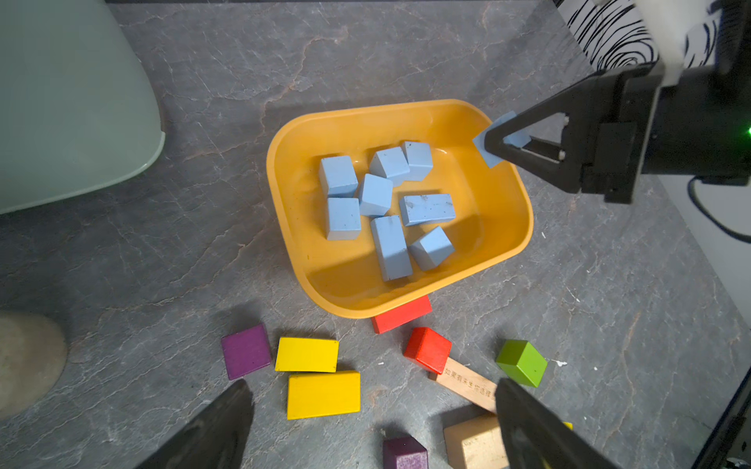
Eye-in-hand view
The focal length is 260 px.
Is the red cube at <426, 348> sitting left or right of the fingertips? right
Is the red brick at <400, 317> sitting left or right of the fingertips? right
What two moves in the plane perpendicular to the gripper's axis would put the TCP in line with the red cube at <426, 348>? right: 0.048 metres / down: 0.102 metres
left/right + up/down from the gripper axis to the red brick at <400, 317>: right: 0.026 metres / down: 0.091 metres
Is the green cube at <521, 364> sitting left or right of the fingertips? right
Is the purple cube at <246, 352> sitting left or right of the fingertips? left
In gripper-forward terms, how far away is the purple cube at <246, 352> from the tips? 0.074 metres
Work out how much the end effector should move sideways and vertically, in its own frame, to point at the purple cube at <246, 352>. left: 0.093 metres / down: 0.071 metres
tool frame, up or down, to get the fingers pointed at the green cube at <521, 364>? down
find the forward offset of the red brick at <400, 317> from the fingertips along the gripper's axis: 0.130 metres
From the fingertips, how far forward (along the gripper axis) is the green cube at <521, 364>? 0.116 metres
